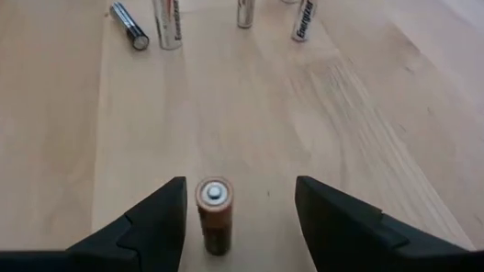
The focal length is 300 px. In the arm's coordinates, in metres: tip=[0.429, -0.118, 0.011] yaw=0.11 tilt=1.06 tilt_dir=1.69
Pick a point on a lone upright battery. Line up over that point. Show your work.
Lone upright battery: at (216, 214)
Going straight down, the gripper lands at: (240, 202)
Offset right in the picture ≈ -0.010 m
Offset up in the picture ≈ -0.023 m
Picture right, in the arm's axes = (cos(yaw), sin(yaw)) = (cos(0.11), sin(0.11)) = (0.994, 0.110)
Picture up, in the arm's axes = (-sin(yaw), cos(yaw)) = (-0.110, 0.994)
Move = offset right * picture right + offset up * picture up = -0.010 * (0.994, 0.110) + (-0.023) * (-0.110, 0.994) = (-0.007, -0.024) m
Target = tip + move = (0.429, -0.118) + (-0.007, -0.024) = (0.422, -0.142) m
Distance to move = sqrt((-0.007)^2 + (-0.024)^2) = 0.025 m
Already lined up (within 0.02 m)? 0.025 >= 0.02, so no
